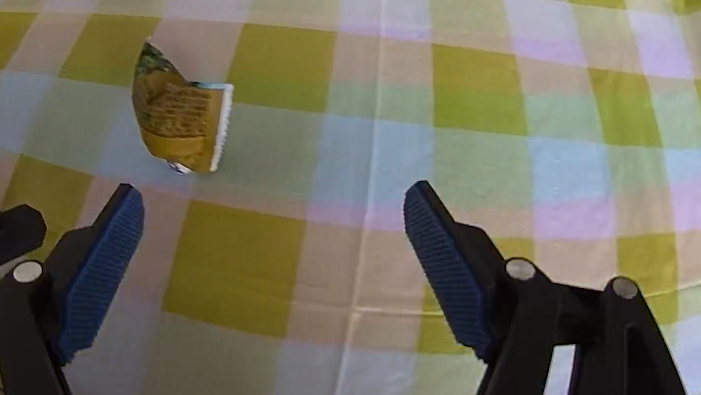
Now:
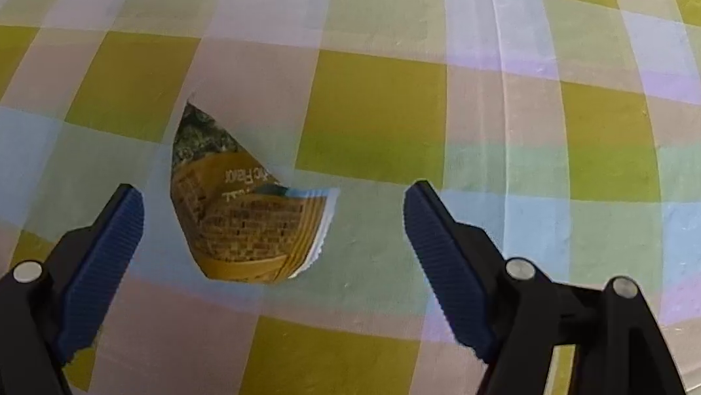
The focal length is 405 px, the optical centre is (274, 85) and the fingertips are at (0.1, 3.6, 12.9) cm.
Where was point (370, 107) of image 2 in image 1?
[276, 60]
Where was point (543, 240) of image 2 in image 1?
[407, 154]
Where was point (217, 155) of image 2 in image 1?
[162, 72]
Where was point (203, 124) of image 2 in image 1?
[154, 55]
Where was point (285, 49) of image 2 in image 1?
[219, 24]
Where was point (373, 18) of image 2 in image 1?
[286, 1]
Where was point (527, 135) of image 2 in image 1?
[398, 80]
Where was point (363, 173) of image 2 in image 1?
[268, 102]
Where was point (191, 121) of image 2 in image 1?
[147, 52]
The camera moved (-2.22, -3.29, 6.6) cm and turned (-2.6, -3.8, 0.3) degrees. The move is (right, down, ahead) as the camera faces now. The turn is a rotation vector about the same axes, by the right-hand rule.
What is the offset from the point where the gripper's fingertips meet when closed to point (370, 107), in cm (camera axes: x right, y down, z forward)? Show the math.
Same point in image 1: (276, 60)
Lens distortion: small
Without the rotation = (276, 60) rotated by (2.6, 3.8, -0.3) degrees = (303, 41)
Parallax in x = 303 - 370 = -67 px
Pixels from centre = 303 - 274 = 29 px
Depth = (focal length * move right - pixels from centre * move ahead) / parallax = (405 * (-2.22) - 29 * 6.6) / (-67) = (-899.1 - 191.4) / (-67) = -1090.5 / (-67) = 16.3 cm
Right of the camera = (x - centre x) * depth / focal length = (370 - 274) * 16.3 / 405 = 3.9 cm
Down from the camera = (y - centre y) * depth / focal length = (107 - 85) * 16.3 / 405 = 0.9 cm
Offset = (right, down, depth) - fingertips = (3.9, 0.9, 16.3) - (0.1, 3.6, 12.9) = (3.8, -2.7, 3.4) cm
Between the fingers? no
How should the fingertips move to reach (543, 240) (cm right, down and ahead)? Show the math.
Same point in image 1: (407, 154)
Lens distortion: too large to triangulate
Depth ≈ 11.8 cm
Right of the camera ≈ 10.0 cm
Down from the camera ≈ 5.8 cm
Offset = (right, down, depth) - fingertips = (10.0, 5.8, 11.8) - (0.1, 3.6, 12.9) = (9.9, 2.2, -1.1) cm
Between the fingers? no
